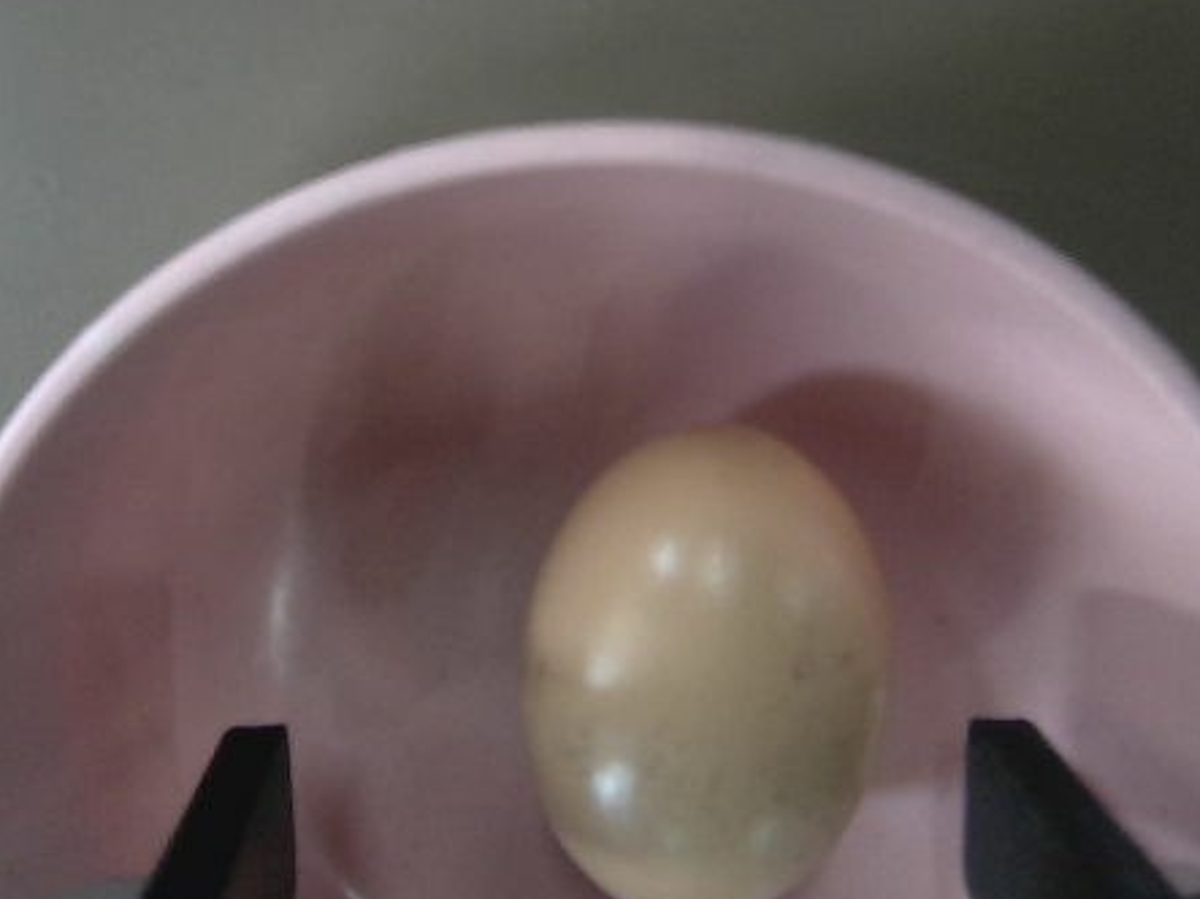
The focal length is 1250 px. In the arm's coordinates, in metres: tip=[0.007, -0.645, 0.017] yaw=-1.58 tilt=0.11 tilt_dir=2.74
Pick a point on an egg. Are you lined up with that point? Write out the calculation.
Egg: at (708, 651)
Where the gripper would land: (621, 765)
Error right in the image ≈ 0.008 m
Error up in the image ≈ 0.029 m
Image right, in the arm's axes = (cos(yaw), sin(yaw)) = (cos(-1.58), sin(-1.58)) = (-0.009, -1.000)
Image up, in the arm's axes = (-sin(yaw), cos(yaw)) = (1.000, -0.009)
Move = error right × image right + error up × image up = 0.008 × (-0.009, -1.000) + 0.029 × (1.000, -0.009) = (0.029, -0.008) m
New position = tip + move = (0.007, -0.645) + (0.029, -0.008) = (0.036, -0.653) m
Length of the move = √(0.029² + (-0.008)²) = 0.030 m
Lined up (within 0.02 m)? 0.030 ≥ 0.02, so no
